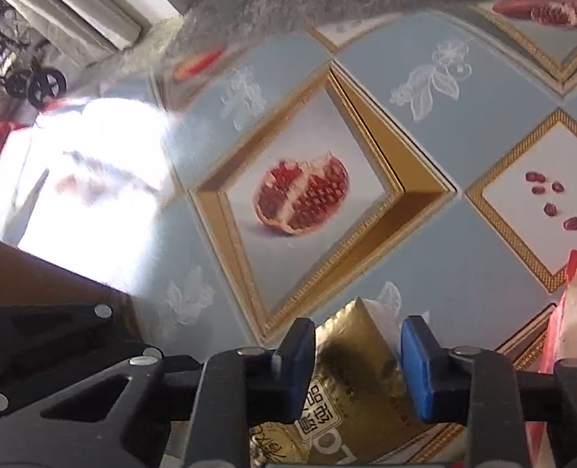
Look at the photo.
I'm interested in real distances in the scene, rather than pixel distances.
I'd like to know the distance between the point at column 346, row 51 and the point at column 458, row 365.
26.3 cm
I'd like to know the distance between the point at column 93, row 39 and the point at column 198, row 226.
151.8 cm
I'd like to know the distance between the point at column 313, row 197 and the point at column 500, row 56.
13.5 cm
What's the range from the camera to the point at column 500, row 56?
24.4 cm
Is the point at column 458, row 365 further back in the scene than the point at column 93, row 39? Write 1 for yes and 0 for no.
0
In terms of depth, which comes first from the camera: the point at column 318, row 42 or the point at column 313, row 197?
the point at column 313, row 197
